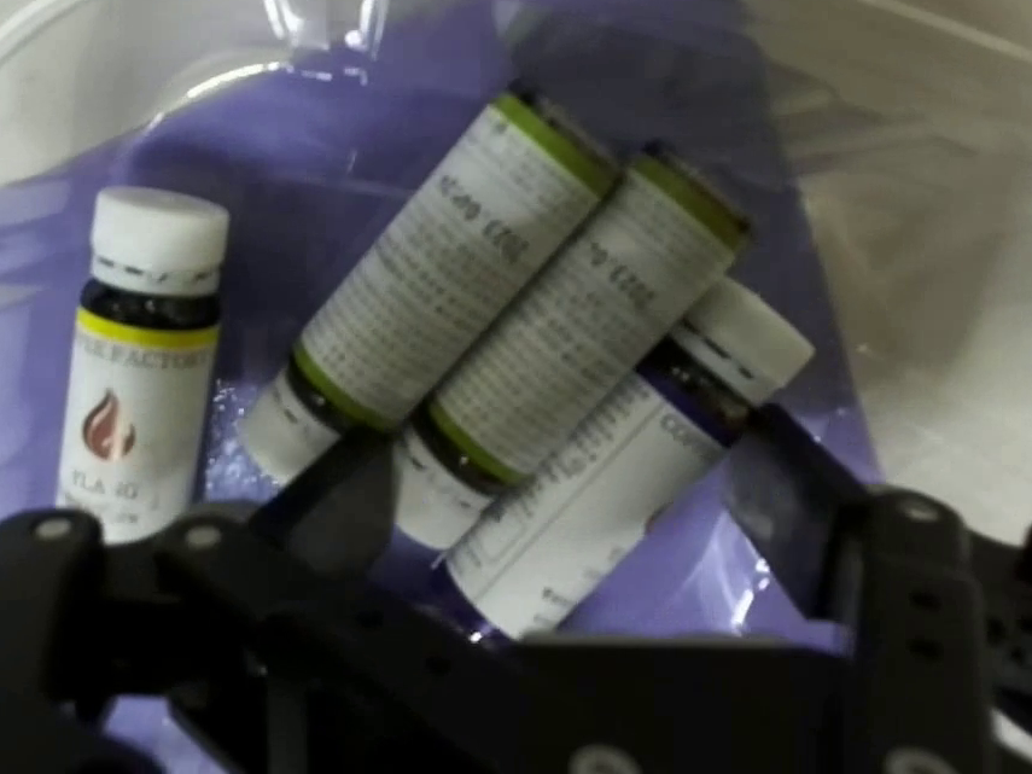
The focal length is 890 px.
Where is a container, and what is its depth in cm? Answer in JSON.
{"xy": [246, 57], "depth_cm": 15.6}
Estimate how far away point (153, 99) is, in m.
0.158
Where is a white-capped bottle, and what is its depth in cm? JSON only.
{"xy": [558, 534], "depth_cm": 15.8}
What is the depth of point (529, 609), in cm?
16.2
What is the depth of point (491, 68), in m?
0.157
